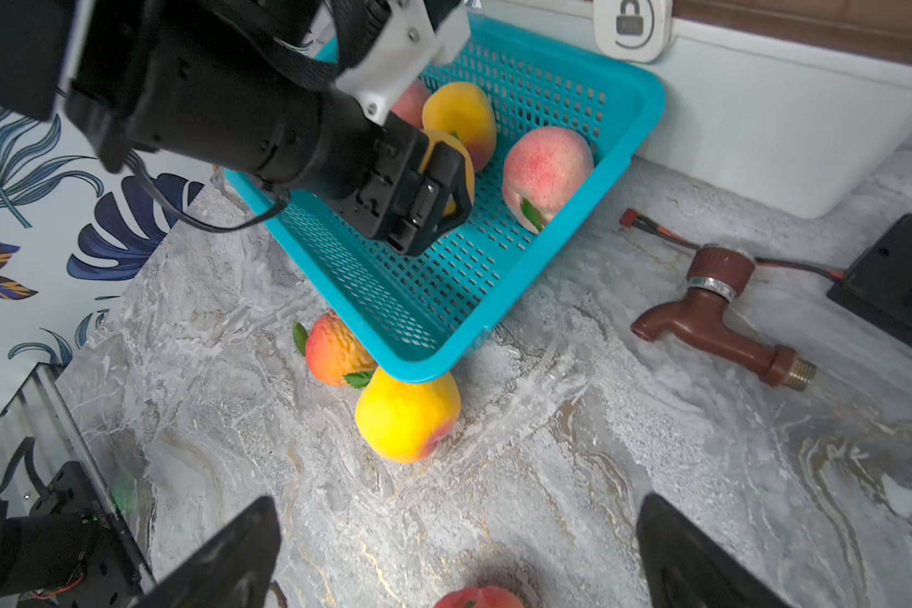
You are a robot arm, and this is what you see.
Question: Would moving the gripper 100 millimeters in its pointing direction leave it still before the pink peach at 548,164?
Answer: Yep.

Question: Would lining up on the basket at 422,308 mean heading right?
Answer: Nope.

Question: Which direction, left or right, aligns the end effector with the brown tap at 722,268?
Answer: right

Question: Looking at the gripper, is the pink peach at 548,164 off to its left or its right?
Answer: right

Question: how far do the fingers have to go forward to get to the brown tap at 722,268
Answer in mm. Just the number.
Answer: 181

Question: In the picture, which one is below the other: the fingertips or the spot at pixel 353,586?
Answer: The spot at pixel 353,586.

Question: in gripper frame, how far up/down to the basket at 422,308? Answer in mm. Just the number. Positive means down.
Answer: 75

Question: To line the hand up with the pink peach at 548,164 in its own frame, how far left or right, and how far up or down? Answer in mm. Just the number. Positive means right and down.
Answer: [64, -57]

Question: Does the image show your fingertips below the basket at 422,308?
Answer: Yep.

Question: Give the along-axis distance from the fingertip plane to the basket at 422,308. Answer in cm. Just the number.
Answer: 26.5

